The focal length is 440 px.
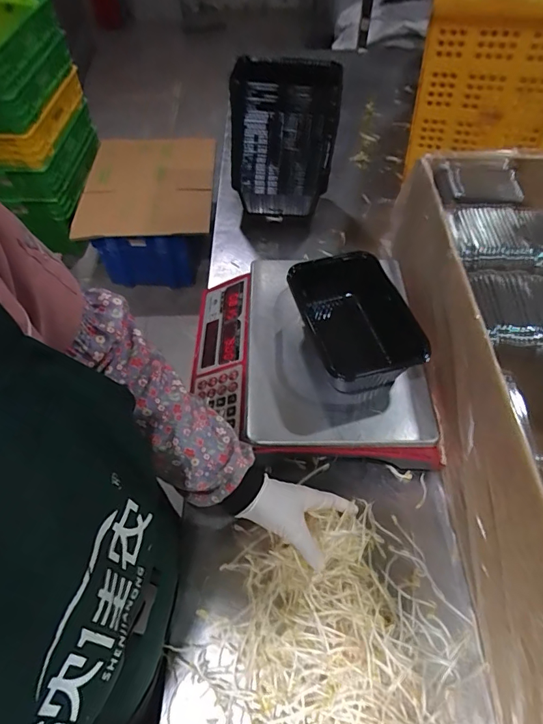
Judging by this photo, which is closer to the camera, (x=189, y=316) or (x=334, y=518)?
(x=334, y=518)

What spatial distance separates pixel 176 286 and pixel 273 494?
1.580 metres

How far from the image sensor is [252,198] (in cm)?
85.5

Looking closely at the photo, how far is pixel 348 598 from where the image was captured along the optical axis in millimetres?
479

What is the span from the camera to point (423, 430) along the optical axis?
0.501 meters

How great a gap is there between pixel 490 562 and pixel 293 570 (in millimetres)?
201

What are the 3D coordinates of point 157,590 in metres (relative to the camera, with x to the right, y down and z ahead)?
(-0.104, 0.208, 0.403)

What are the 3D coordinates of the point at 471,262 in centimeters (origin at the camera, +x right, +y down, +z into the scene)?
(24.7, -12.4, 54.6)

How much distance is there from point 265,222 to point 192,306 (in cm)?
102.9

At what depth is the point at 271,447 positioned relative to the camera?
0.503m

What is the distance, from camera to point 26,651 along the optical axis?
234 mm

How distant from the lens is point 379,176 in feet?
3.252

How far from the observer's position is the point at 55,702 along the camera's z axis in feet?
0.853

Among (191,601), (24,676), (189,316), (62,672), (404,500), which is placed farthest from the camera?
(189,316)

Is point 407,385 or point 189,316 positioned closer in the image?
point 407,385

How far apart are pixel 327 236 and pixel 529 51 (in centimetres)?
40.6

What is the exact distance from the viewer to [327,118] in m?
0.719

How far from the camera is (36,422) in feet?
0.835

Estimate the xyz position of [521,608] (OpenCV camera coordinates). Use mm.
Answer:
(213, 210, 377)

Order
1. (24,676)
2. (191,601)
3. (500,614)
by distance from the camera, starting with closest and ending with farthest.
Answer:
(24,676) < (500,614) < (191,601)

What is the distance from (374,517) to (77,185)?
5.834 ft

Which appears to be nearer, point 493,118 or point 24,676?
point 24,676

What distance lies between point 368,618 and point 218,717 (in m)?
0.175
